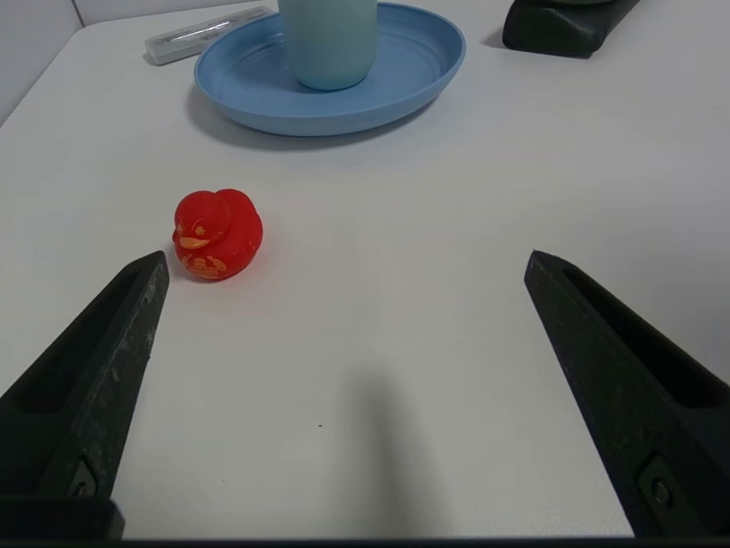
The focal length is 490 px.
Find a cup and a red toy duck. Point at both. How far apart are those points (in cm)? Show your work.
Cup: pixel (328, 25), depth ~ 32.6 cm
Red toy duck: pixel (217, 237), depth ~ 23.3 cm
Offset across the image ~ 16.0 cm
Depth offset = 32.6 - 23.3 = 9.3 cm
Total distance = sqrt(offset across the image**2 + depth offset**2) = sqrt(16.0**2 + 9.3**2) = 18.5 cm
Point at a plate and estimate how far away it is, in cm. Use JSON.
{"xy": [248, 82], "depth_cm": 39.2}
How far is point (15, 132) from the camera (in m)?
0.395
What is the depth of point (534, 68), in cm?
36.6
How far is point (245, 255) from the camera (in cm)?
24.4
